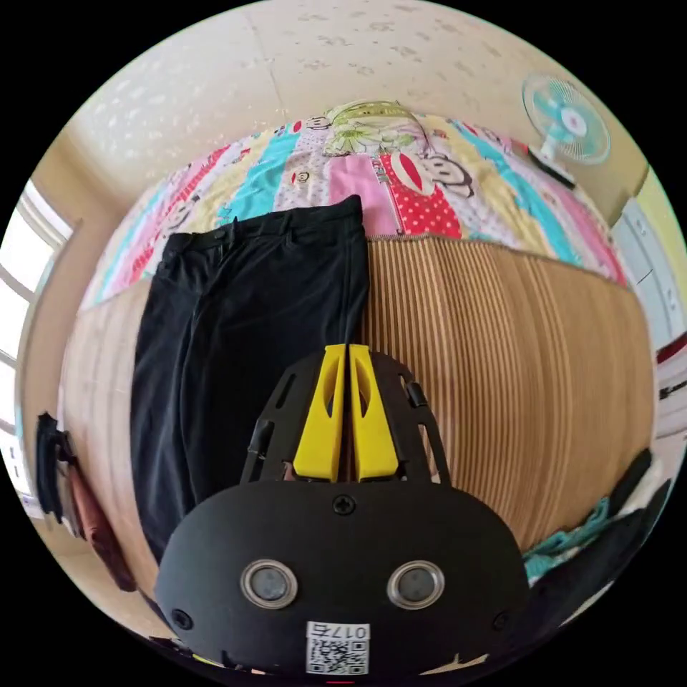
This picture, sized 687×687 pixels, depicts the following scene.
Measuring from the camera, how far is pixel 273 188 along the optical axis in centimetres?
36.7

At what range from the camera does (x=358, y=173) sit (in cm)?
35.3

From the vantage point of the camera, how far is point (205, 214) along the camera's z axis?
0.37m

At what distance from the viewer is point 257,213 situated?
34.1 centimetres

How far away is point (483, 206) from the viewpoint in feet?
0.98

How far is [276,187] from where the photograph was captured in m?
0.37

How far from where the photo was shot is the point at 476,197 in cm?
30.8

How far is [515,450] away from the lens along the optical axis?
0.18m
